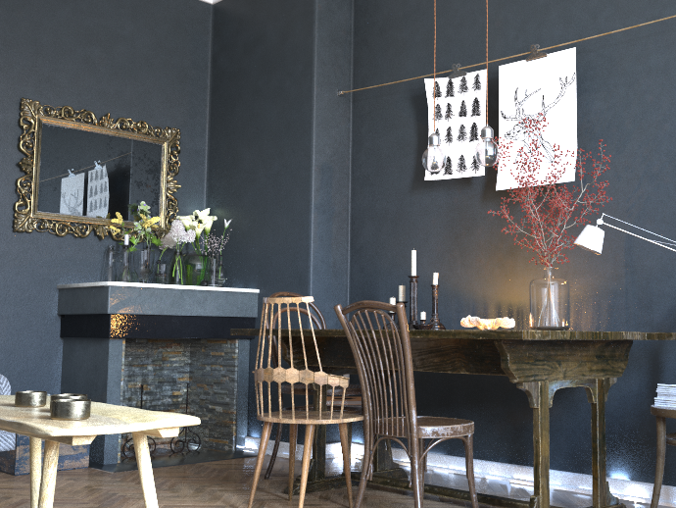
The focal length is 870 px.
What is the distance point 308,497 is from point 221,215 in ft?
7.95

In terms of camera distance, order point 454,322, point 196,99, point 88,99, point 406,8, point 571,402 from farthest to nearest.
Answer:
point 196,99, point 88,99, point 406,8, point 454,322, point 571,402

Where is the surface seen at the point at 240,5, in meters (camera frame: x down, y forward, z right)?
(-1.64, 5.76, -0.64)

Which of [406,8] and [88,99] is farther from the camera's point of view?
[88,99]

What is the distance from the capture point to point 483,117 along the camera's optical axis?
4.41 m

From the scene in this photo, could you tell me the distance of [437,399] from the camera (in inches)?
183

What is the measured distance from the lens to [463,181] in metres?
4.61

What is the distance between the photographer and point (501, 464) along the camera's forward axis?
14.0 ft

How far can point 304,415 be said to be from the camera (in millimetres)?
3563

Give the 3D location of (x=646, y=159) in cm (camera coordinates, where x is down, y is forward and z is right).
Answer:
(-42, 382, 138)

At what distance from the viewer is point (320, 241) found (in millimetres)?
5093

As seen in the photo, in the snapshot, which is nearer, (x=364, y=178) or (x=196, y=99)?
(x=364, y=178)

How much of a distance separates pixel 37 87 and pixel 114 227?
0.91 metres

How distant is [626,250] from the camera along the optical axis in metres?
3.86

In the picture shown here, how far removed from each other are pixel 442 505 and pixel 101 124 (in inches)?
124

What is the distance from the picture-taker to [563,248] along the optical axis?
4114 mm

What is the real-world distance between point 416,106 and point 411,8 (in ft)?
1.94

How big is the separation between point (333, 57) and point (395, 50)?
0.40 metres

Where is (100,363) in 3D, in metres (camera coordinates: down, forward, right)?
(0.59, 4.82, -1.29)

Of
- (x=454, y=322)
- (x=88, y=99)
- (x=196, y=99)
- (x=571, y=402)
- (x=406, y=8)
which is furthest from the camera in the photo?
(x=196, y=99)

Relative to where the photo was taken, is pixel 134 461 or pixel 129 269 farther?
pixel 129 269

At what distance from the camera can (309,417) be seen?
348cm

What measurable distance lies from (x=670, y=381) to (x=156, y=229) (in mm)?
3287
